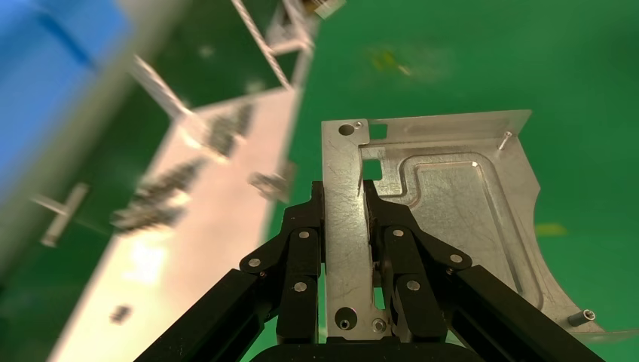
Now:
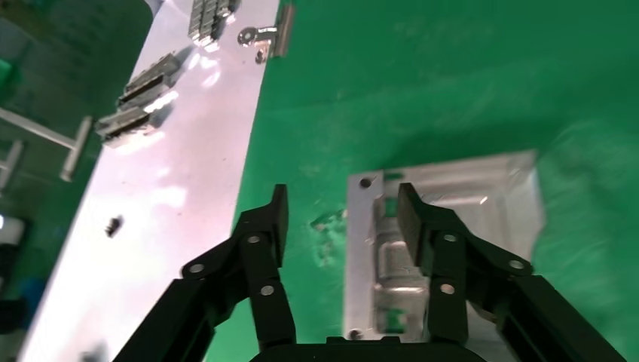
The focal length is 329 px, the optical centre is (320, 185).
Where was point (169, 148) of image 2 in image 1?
[181, 245]
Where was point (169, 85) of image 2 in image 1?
[183, 190]
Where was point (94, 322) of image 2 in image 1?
out of view
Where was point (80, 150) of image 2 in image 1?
[70, 216]
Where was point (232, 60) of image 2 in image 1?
[239, 174]
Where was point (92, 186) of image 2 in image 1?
[102, 273]
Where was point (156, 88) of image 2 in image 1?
[171, 191]
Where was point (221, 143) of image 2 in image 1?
[226, 247]
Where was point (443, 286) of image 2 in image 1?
on the gripper
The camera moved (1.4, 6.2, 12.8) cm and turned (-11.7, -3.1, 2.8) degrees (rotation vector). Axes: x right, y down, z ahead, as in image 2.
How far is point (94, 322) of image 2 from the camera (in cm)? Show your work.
Match in image 1: out of view, so can't triangulate
Depth ~ 48.7 cm
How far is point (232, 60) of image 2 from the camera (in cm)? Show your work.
Match in image 1: (239, 174)
Lens distortion: small
Without the rotation = (239, 174) rotated by (11.7, 3.1, -2.8) degrees = (254, 110)
Disparity in y = 110 - 60 = 50 px
Pixels from centre = 110 - 185 = -75 px
Depth = (focal length * move down - pixels from centre * move ahead) / disparity = (329 * 6.2 - (-75) * 12.8) / 50 = (2039.8 - (-960)) / 50 = 2999.8 / 50 = 60.0 cm
